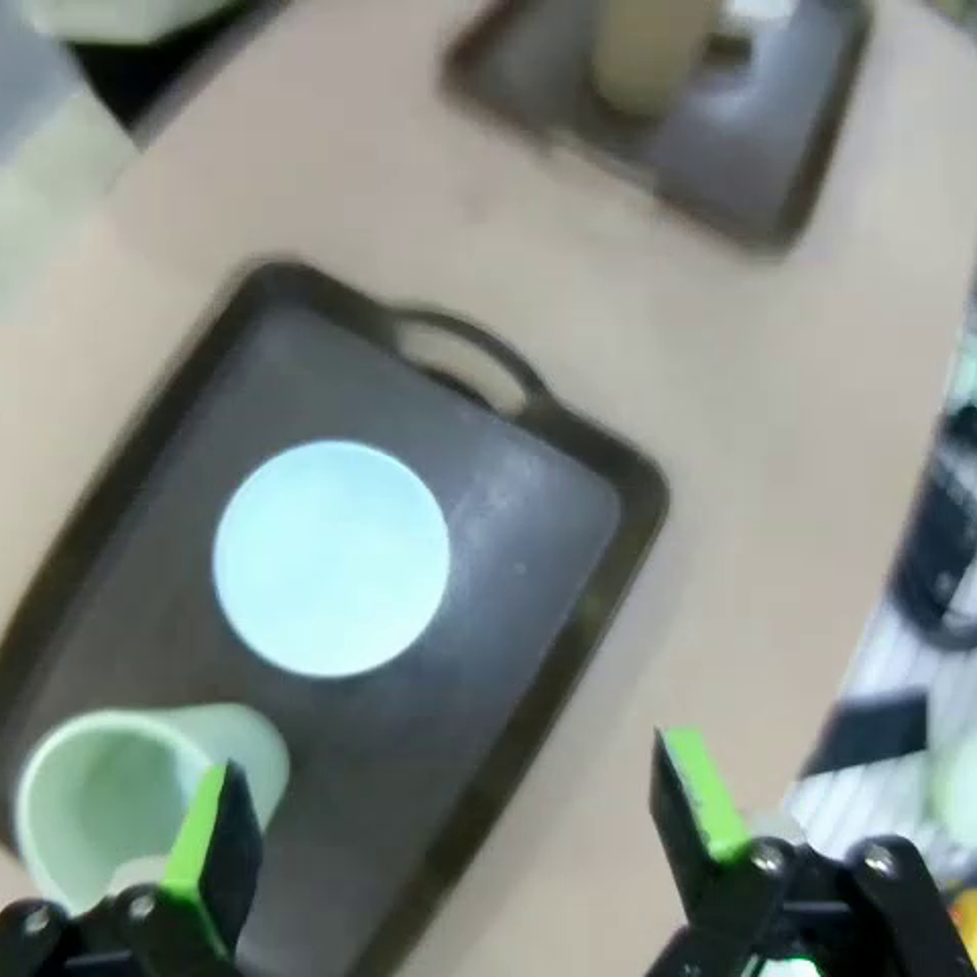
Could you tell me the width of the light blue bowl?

About 11.6 cm.

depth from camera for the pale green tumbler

About 31.2 cm.

